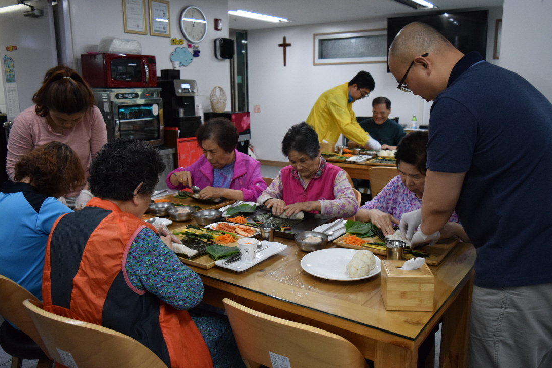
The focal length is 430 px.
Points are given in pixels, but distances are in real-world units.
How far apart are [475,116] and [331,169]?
1.31 meters

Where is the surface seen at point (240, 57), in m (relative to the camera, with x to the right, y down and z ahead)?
(-0.71, -2.55, 8.58)

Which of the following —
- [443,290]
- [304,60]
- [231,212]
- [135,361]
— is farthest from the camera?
[304,60]

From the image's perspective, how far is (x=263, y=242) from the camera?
1824 mm

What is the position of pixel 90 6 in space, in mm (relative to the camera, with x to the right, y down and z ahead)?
(-1873, -1794, 4321)

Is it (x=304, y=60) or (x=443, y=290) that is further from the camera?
(x=304, y=60)

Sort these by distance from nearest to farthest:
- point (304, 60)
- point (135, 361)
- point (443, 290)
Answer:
point (135, 361) → point (443, 290) → point (304, 60)

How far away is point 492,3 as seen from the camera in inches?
244

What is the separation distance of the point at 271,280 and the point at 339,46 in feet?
22.8

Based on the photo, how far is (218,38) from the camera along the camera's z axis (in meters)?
5.73

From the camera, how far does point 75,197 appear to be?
2.54 meters

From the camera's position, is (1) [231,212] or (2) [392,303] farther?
(1) [231,212]

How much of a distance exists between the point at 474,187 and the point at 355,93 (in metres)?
3.56

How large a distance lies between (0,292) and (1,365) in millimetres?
1187

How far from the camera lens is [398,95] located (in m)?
7.34

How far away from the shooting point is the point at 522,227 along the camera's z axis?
4.03ft

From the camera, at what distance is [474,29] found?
636 cm

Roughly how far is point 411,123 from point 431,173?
6202mm

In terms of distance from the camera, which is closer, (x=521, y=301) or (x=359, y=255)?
(x=521, y=301)

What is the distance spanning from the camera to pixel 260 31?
8.36 metres

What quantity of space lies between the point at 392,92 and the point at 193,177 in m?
5.37

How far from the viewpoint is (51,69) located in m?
2.56

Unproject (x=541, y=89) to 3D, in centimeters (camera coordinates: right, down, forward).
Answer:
(152, -54, 243)
